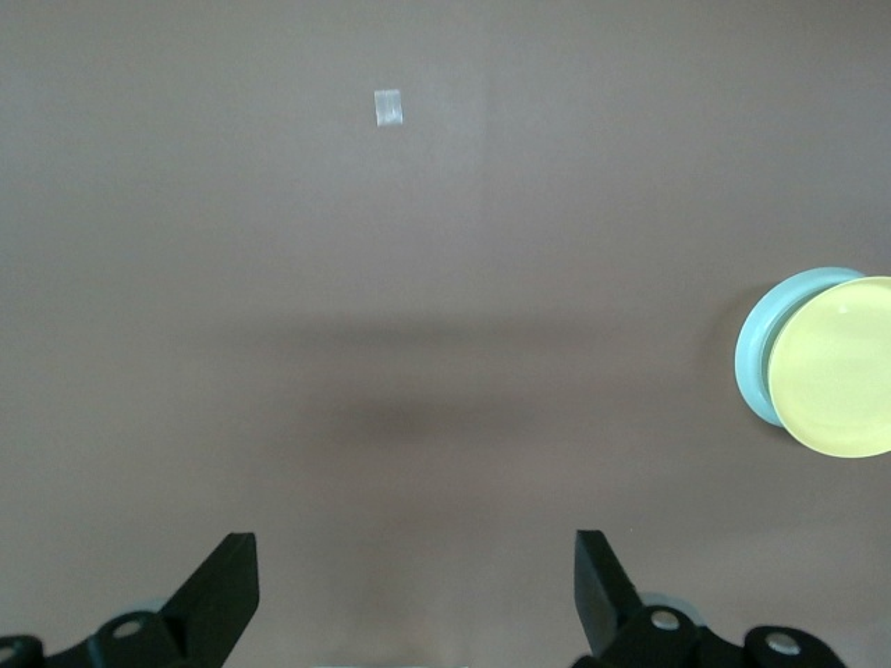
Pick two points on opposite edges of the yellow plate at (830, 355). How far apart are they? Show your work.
Physical size ≈ 17.5 cm
Edge pixels: (829, 288), (829, 454)
Apparent size = 454 - 288 = 166 px
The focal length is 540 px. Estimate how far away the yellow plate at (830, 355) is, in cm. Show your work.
Distance = focal length * physical size / apparent size = 540 * 17.5 / 166 = 56.9 cm
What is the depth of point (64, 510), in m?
0.587
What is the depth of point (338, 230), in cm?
52.8
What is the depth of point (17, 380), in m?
0.551
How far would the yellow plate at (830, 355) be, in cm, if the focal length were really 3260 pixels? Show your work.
Distance = focal length * physical size / apparent size = 3260 * 17.5 / 166 = 343.7 cm
